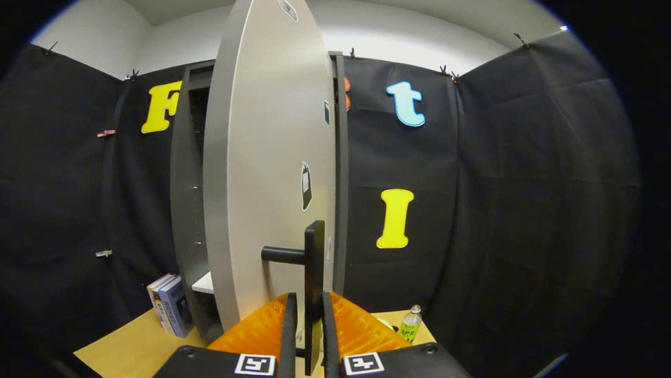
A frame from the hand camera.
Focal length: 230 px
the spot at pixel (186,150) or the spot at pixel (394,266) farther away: The spot at pixel (394,266).
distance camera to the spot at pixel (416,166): 105.0 centimetres.
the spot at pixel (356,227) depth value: 103.3 centimetres.
